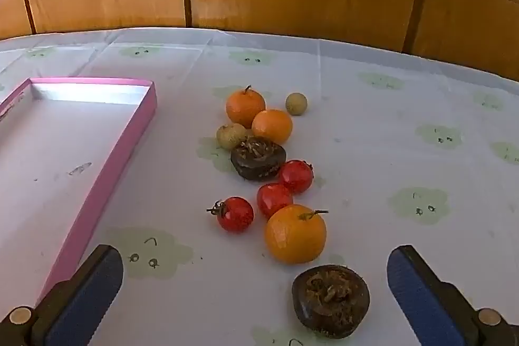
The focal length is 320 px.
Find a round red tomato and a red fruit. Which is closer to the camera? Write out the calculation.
Round red tomato: pixel (295, 174), depth ≈ 24.9 cm
Red fruit: pixel (233, 212), depth ≈ 22.0 cm
Comparison: 22.0 < 24.9
Answer: red fruit
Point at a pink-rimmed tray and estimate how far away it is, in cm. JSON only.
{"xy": [31, 181], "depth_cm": 24.3}
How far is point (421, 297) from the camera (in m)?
0.076
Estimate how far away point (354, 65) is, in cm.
42.6
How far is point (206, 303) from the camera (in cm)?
18.6
